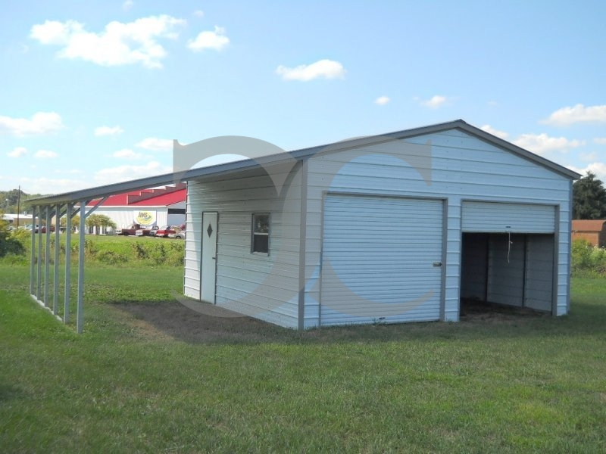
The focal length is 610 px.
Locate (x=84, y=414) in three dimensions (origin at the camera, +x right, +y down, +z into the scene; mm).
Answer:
(-1934, 1659, 5410)

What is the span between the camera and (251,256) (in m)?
11.8

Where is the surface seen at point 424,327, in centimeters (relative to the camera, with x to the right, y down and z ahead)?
(217, 179, 1089)

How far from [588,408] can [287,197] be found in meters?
6.00

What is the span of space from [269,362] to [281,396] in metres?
1.49

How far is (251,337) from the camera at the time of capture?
945cm

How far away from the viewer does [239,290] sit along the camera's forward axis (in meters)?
12.3

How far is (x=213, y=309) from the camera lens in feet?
41.4

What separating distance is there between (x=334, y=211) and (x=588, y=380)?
489cm

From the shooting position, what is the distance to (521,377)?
24.0 feet

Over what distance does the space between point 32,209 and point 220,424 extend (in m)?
10.5

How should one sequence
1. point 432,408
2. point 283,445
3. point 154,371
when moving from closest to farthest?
point 283,445
point 432,408
point 154,371

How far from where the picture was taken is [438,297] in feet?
38.3

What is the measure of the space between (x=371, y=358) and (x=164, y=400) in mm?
3085

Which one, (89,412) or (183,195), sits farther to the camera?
(183,195)

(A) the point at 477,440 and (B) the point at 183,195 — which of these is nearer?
(A) the point at 477,440

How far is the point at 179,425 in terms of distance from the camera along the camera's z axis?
523cm

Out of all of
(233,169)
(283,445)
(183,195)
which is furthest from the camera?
(183,195)

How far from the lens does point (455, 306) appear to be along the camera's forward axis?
11.8 metres

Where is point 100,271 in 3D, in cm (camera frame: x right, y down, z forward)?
(-703, 154, 2120)

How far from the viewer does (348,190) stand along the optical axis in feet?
34.8

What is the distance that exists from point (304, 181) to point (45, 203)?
196 inches

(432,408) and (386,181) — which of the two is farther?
(386,181)
